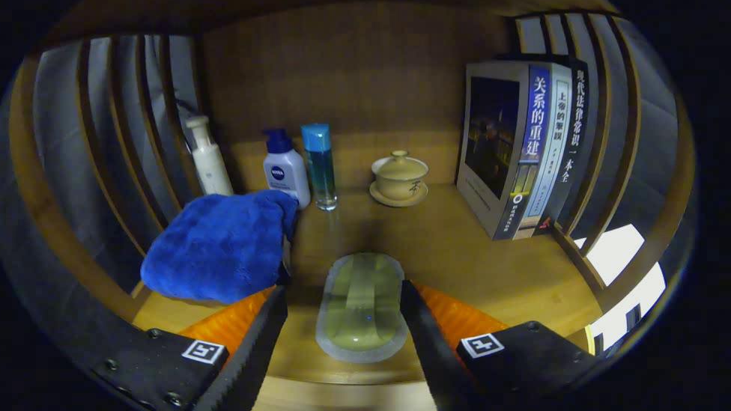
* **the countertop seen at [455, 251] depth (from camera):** 11.1 in
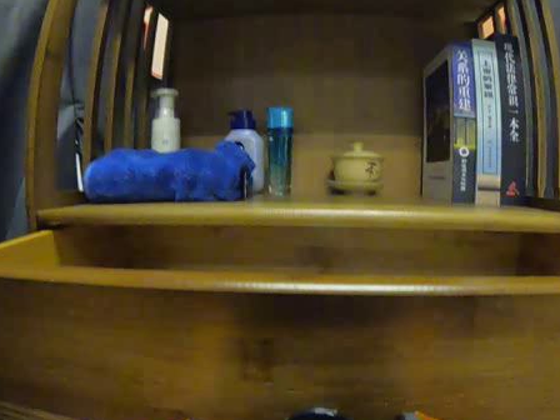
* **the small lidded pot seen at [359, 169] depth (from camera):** 22.8 in
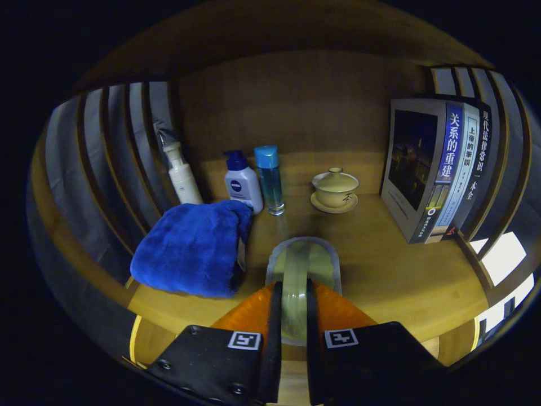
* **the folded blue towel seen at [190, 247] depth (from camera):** 8.4 in
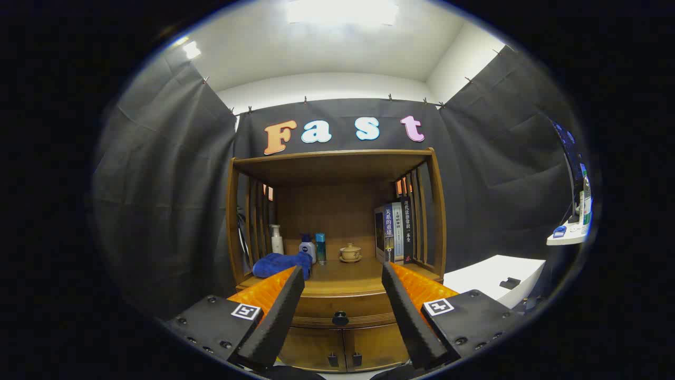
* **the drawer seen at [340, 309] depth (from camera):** 13.0 in
